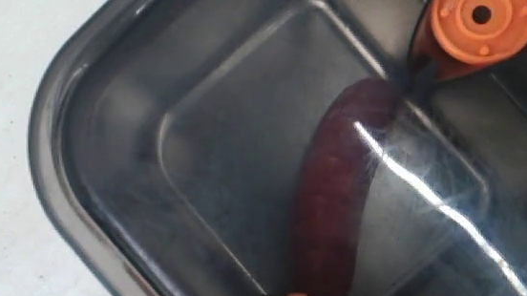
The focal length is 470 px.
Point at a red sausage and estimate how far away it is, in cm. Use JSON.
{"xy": [339, 191], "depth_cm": 17.5}
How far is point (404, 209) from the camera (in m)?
0.192
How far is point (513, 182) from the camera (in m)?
0.191
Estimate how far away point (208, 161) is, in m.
0.194
